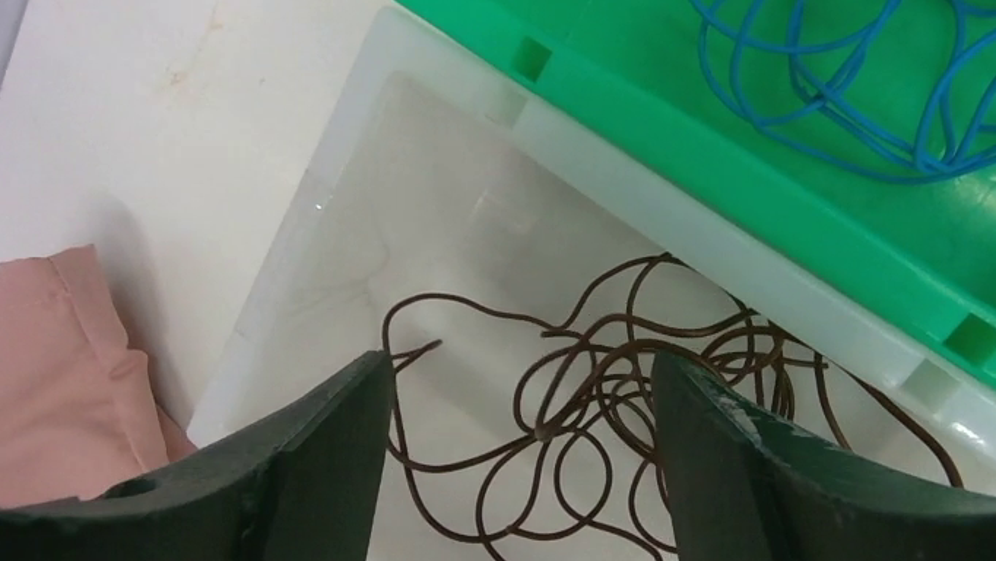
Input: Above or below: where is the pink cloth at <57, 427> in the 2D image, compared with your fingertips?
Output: below
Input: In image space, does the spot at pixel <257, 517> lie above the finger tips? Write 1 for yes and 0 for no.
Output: 0
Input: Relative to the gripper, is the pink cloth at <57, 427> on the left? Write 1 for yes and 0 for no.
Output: 1
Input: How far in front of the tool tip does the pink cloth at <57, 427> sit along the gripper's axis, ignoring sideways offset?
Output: around 3.1 cm
